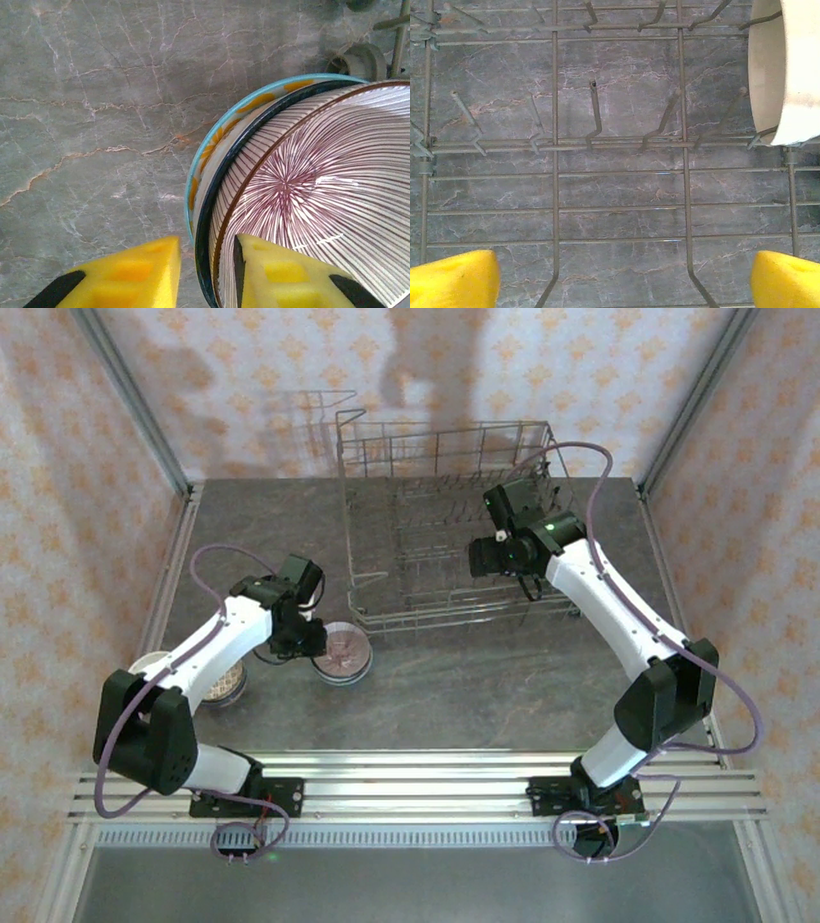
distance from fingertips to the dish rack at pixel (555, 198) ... 18.8 centimetres
